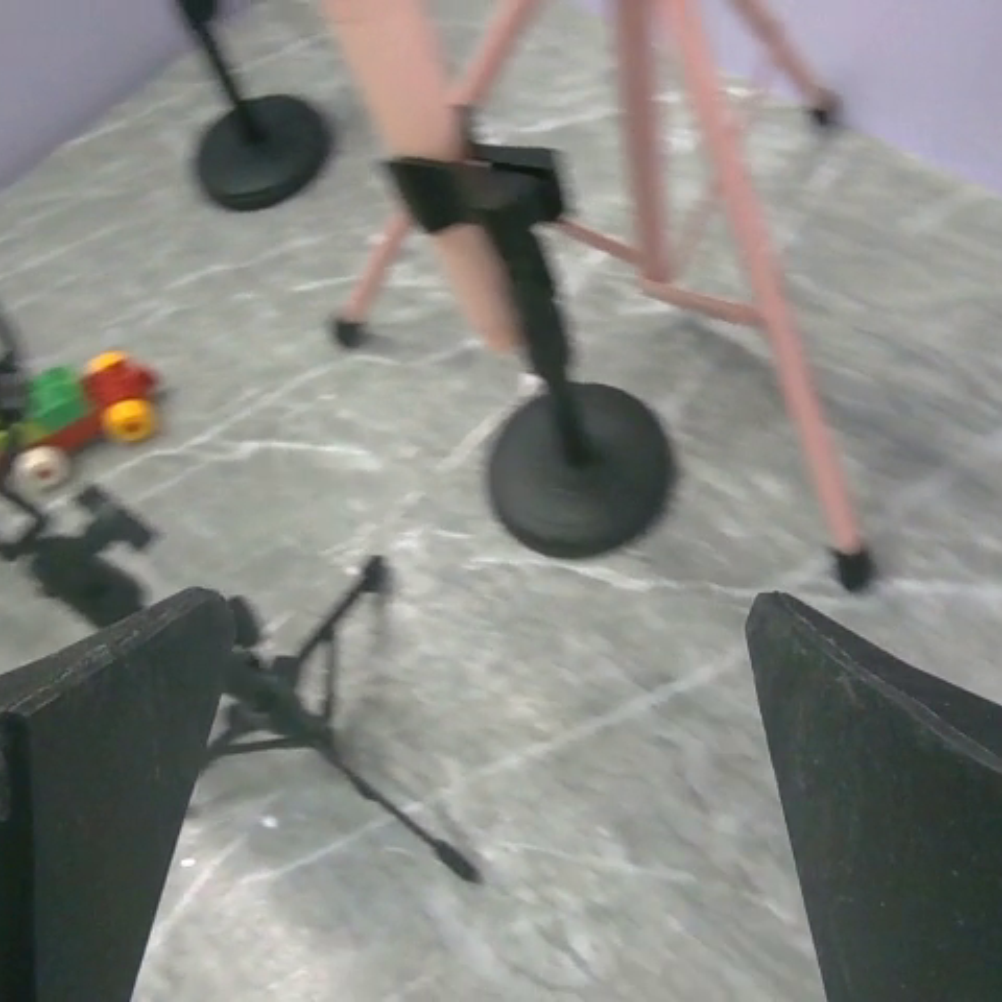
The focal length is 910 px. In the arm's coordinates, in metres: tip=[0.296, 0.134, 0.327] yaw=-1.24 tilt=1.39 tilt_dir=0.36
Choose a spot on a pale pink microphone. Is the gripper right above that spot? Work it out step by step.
Pale pink microphone: at (399, 84)
Spot straight below the gripper: (635, 866)
Gap right in the picture ≈ -0.053 m
Gap up in the picture ≈ 0.243 m
Picture right, in the arm's axes = (cos(yaw), sin(yaw)) = (cos(-1.24), sin(-1.24)) = (0.325, -0.946)
Picture up, in the arm's axes = (-sin(yaw), cos(yaw)) = (0.946, 0.325)
Move = gap right * picture right + gap up * picture up = -0.053 * (0.325, -0.946) + 0.243 * (0.946, 0.325) = (0.213, 0.129) m
Target = tip + move = (0.296, 0.134) + (0.213, 0.129) = (0.509, 0.263) m
Length of the move = sqrt(0.213^2 + 0.129^2) = 0.249 m
Lined up (within 0.02 m)? 0.249 >= 0.02, so no
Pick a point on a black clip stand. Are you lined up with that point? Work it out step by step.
Black clip stand: at (583, 449)
Spot straight below the gripper: (635, 866)
Gap right in the picture ≈ -0.012 m
Gap up in the picture ≈ 0.211 m
Picture right, in the arm's axes = (cos(yaw), sin(yaw)) = (cos(-1.24), sin(-1.24)) = (0.325, -0.946)
Picture up, in the arm's axes = (-sin(yaw), cos(yaw)) = (0.946, 0.325)
Move = gap right * picture right + gap up * picture up = -0.012 * (0.325, -0.946) + 0.211 * (0.946, 0.325) = (0.196, 0.080) m
Target = tip + move = (0.296, 0.134) + (0.196, 0.080) = (0.492, 0.214) m
Length of the move = sqrt(0.196^2 + 0.080^2) = 0.212 m
Lined up (within 0.02 m)? 0.212 >= 0.02, so no
